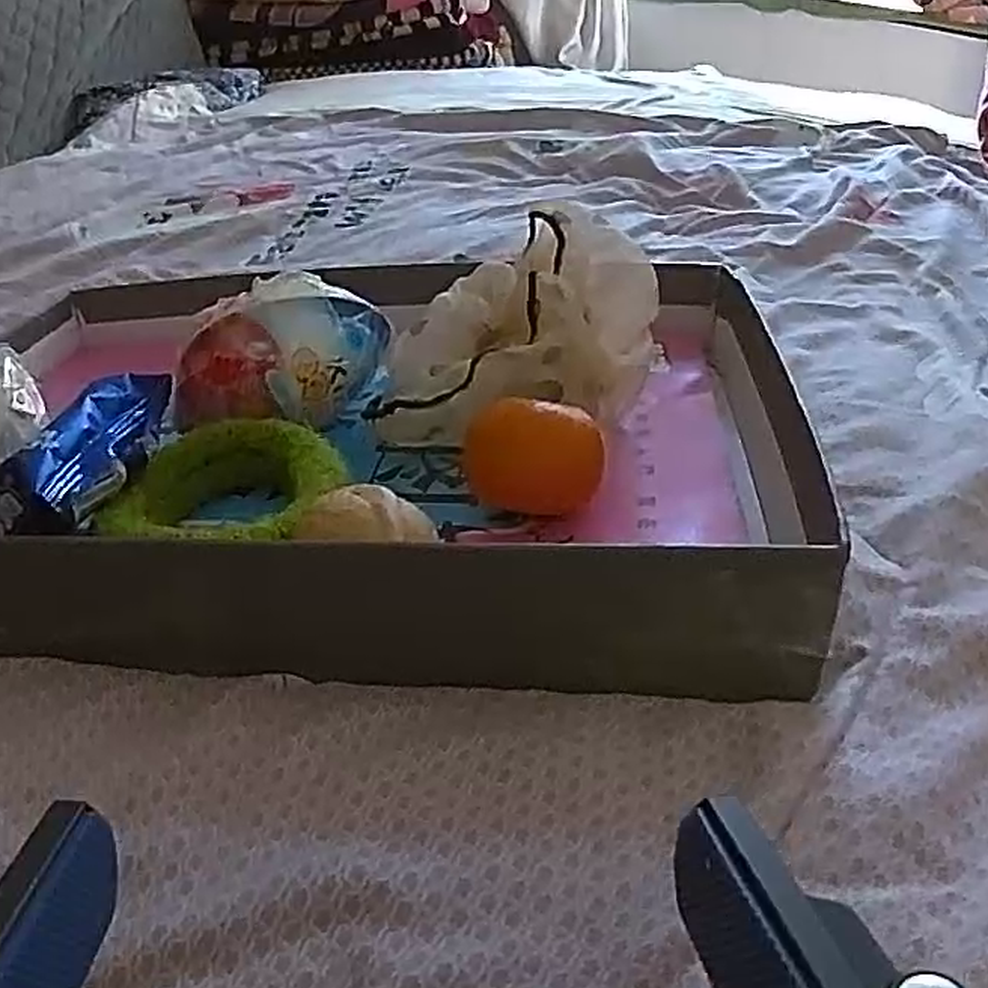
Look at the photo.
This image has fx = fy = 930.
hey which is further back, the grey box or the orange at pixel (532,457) orange
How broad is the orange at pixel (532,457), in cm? 3.7
